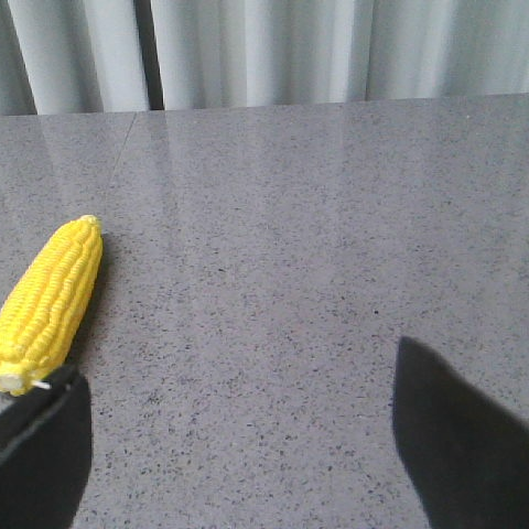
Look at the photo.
Q: Can you see if the corn is left of the fingertips? True or false?
A: True
Q: Is the corn beyond where the jaws end up after a 40 cm advance along their pointing direction? True or false?
A: False
